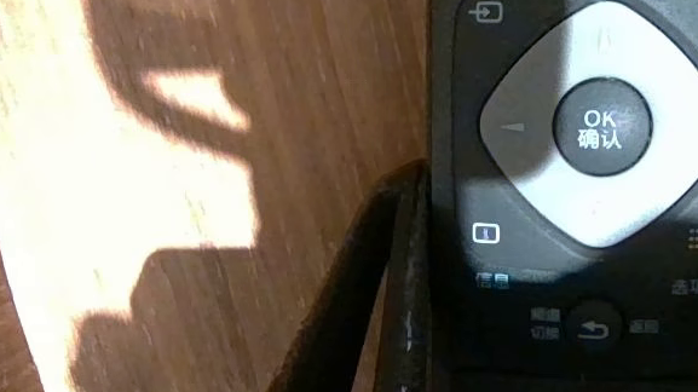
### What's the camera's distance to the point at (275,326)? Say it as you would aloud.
One hundred fifty-one millimetres

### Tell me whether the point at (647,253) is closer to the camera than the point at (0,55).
Yes

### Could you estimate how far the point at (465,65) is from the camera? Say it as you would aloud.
Eighty-seven millimetres

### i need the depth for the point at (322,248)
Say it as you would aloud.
One hundred forty-seven millimetres

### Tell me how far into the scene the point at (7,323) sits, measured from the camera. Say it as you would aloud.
One hundred fifty-four millimetres

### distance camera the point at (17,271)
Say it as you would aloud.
One hundred fifty-five millimetres

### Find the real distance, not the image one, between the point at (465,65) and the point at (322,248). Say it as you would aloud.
Sixty-seven millimetres

